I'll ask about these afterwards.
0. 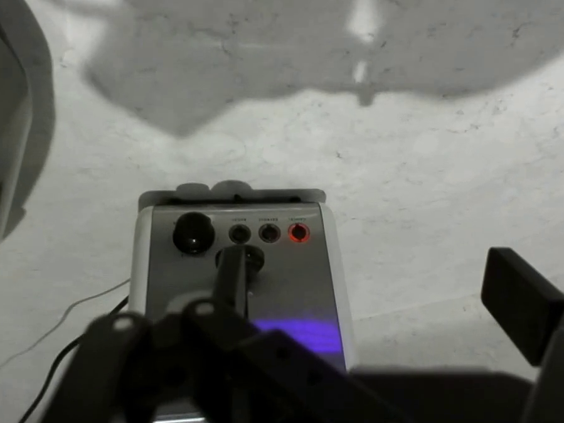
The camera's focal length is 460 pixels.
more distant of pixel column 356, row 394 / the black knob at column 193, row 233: the black knob at column 193, row 233
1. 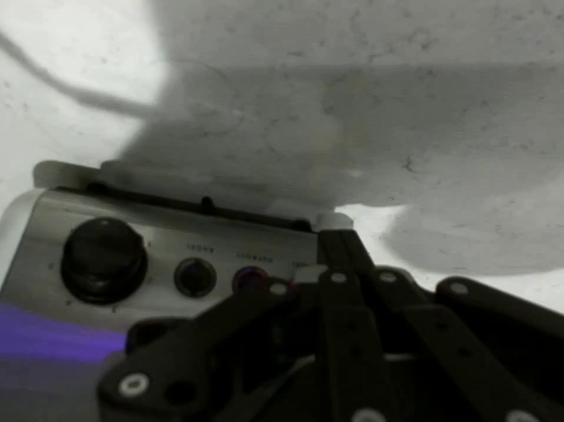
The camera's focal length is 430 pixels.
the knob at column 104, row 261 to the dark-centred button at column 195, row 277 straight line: 3.5 centimetres
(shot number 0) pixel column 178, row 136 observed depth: 32.0 centimetres
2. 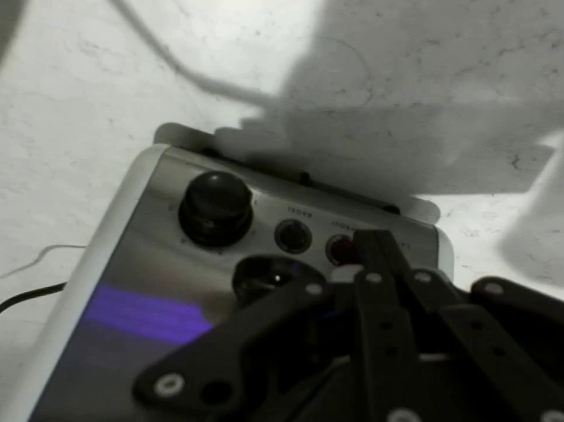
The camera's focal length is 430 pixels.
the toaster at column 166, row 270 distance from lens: 16.6 centimetres
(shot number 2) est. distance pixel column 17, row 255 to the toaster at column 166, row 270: 35.7 centimetres
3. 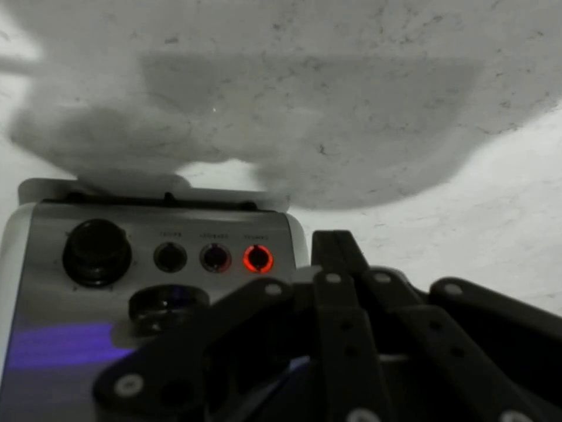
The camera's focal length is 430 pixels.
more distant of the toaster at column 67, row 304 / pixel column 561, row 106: pixel column 561, row 106
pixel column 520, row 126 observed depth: 23.4 centimetres
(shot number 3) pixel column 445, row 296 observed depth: 12.1 centimetres
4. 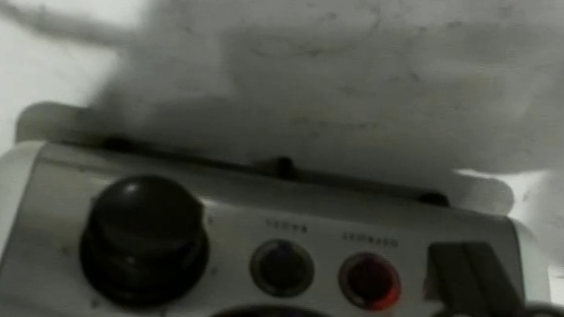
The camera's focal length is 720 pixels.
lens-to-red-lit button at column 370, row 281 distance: 18.6 centimetres
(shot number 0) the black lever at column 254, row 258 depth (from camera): 32.6 centimetres
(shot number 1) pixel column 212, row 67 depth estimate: 14.3 centimetres
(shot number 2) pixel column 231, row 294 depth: 16.9 centimetres
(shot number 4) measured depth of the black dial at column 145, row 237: 16.0 centimetres
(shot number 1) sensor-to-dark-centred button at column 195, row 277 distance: 16.8 centimetres
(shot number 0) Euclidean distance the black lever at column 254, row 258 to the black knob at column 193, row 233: 4.7 centimetres
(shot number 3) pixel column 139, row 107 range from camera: 18.9 centimetres
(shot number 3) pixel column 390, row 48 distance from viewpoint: 17.8 centimetres
